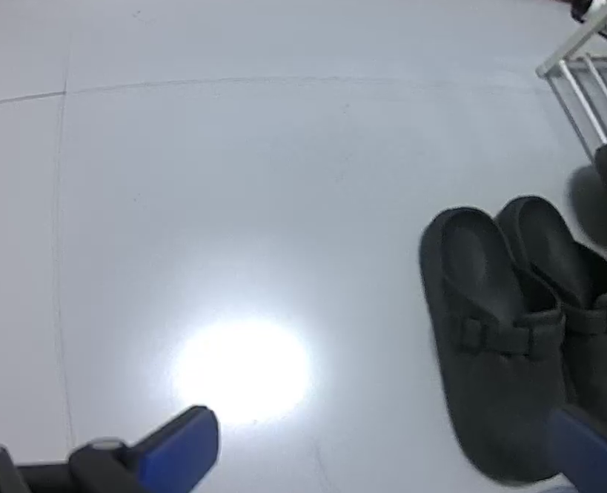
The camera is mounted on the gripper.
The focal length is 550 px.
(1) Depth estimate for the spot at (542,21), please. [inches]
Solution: I'd say 30.3 inches.
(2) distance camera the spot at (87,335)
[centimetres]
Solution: 47.7 centimetres or so.
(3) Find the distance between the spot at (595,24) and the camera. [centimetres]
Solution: It's about 60.1 centimetres away.
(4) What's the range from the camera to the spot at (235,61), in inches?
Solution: Around 24.1 inches.
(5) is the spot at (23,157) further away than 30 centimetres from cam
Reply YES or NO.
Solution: YES
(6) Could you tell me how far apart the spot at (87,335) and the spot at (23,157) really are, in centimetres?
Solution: Somewhere around 20.5 centimetres.
